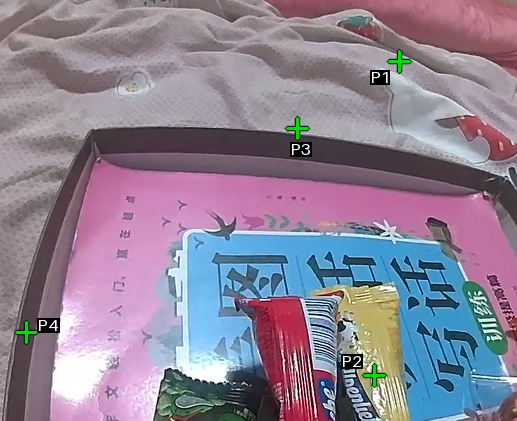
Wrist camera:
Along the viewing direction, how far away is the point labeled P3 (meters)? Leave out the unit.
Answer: 0.306
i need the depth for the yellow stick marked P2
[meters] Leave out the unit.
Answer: 0.132
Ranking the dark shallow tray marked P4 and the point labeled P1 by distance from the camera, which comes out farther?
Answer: point labeled P1
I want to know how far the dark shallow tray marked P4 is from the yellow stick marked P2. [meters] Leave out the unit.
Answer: 0.134
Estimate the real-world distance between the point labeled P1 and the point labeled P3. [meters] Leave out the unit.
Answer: 0.195
